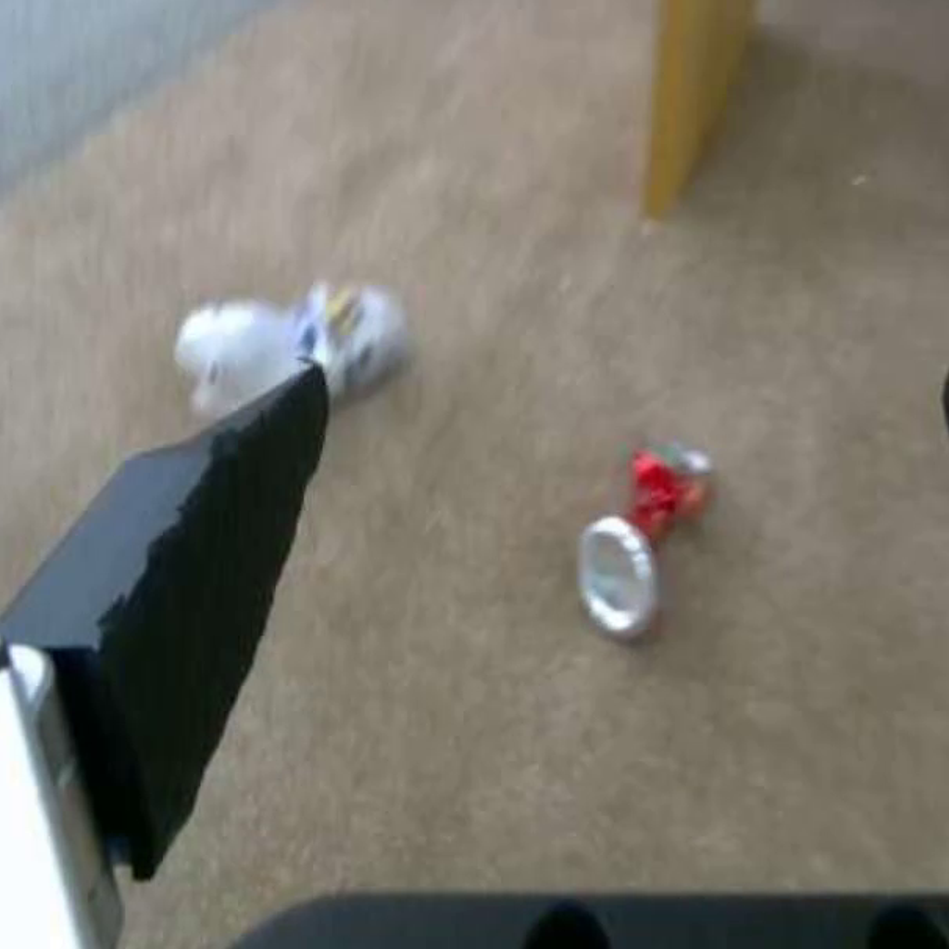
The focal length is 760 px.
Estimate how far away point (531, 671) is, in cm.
42.3
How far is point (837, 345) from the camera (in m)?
0.593
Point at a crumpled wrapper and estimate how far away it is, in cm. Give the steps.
Pixel: (281, 337)
Endpoints: (177, 363), (408, 329)
Apparent size = sqrt((408 - 177)^2 + (363 - 329)^2) = 233 px
Physical size ≈ 15.3 cm
Distance = focal length * physical size / apparent size = 760 * 15.3 / 233 = 49.9 cm
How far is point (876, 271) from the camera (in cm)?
65.2
